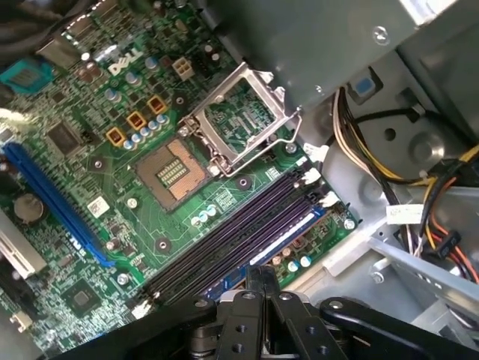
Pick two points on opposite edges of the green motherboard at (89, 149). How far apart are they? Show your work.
True span ≈ 15.3 cm
Edge pixels: (38, 94), (183, 250)
Span in pixels = √((183 - 38)² + (250 - 94)²) = 213 px
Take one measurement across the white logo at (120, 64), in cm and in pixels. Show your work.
True span ≈ 2.5 cm
Edge pixels: (110, 72), (138, 51)
Span in pixels = √((138 - 110)² + (72 - 51)²) = 35 px
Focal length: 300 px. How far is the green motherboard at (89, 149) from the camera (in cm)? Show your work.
Depth = focal length × true span / span in pixels = 300 × 15.3 / 213 = 21.5 cm
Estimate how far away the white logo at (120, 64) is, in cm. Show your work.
Depth = focal length × true span / span in pixels = 300 × 2.5 / 35 = 21.4 cm
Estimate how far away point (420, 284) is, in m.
0.20
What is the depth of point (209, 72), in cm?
21.3
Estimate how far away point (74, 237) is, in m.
0.20
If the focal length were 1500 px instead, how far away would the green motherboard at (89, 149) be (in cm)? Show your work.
Depth = focal length × true span / span in pixels = 1500 × 15.3 / 213 = 107.7 cm
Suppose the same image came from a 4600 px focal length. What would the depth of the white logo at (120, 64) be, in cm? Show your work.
Depth = focal length × true span / span in pixels = 4600 × 2.5 / 35 = 328.6 cm
